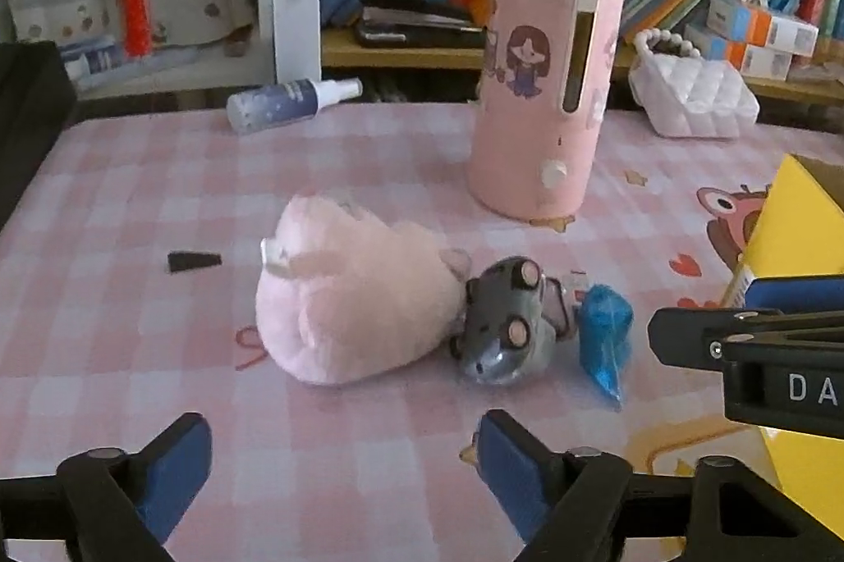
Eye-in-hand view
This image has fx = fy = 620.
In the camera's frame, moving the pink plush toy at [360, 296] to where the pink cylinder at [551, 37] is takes 4.4in right, 5.7in up and 2.5in forward.
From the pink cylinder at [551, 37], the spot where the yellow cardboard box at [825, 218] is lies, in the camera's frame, 4.2in right, 4.3in down and 3.9in back.
